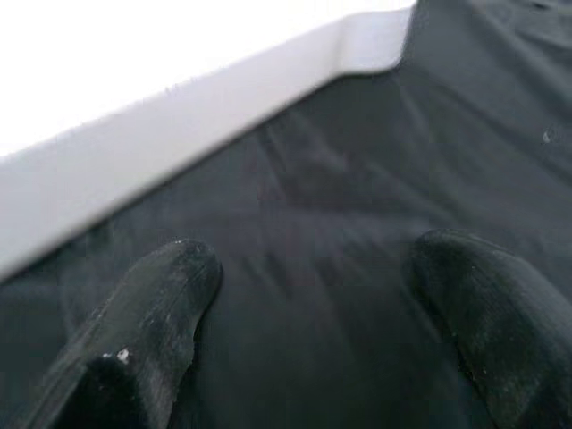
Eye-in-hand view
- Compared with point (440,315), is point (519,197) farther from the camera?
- yes
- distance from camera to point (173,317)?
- 6.9 centimetres
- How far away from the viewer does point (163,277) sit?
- 7.2 centimetres
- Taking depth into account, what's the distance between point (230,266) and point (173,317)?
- 3.7 centimetres
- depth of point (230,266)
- 10.5 centimetres
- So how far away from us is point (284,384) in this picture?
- 8.5 centimetres
